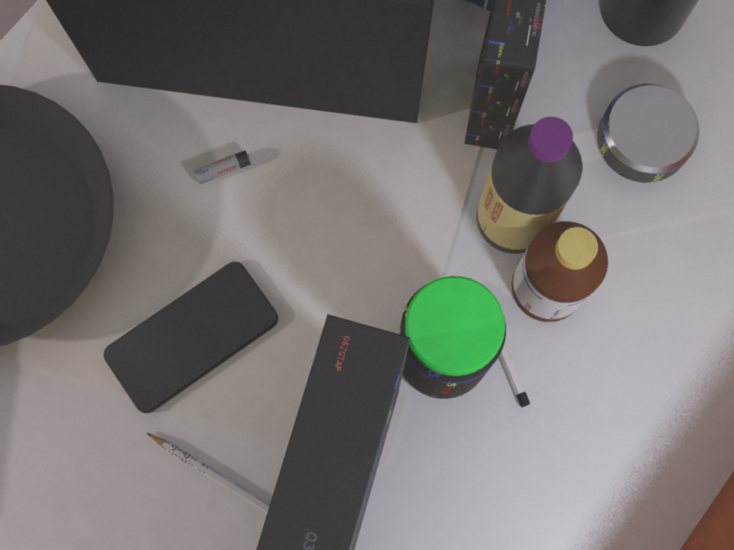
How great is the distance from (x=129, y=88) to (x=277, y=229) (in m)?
0.196

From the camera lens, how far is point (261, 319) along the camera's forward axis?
2.916ft

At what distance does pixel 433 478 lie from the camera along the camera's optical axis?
0.866 m

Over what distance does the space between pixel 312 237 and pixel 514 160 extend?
8.96 inches

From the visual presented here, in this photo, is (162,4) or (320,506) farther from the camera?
(162,4)

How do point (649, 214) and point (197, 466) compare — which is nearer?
point (197, 466)

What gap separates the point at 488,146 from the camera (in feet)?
3.043

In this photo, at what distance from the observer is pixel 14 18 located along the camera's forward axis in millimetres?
1554

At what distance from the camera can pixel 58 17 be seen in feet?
2.713

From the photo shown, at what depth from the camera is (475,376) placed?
2.500 ft

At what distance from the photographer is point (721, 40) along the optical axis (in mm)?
959

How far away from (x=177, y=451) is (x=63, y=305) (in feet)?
0.514

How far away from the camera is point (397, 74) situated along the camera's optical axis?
0.842 m

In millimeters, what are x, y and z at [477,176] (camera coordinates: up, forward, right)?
(90, 929, 100)

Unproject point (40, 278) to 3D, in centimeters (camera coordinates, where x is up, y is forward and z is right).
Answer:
(-0.3, 90.3, -28.8)

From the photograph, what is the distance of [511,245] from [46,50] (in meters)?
0.470

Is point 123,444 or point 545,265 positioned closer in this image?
point 545,265
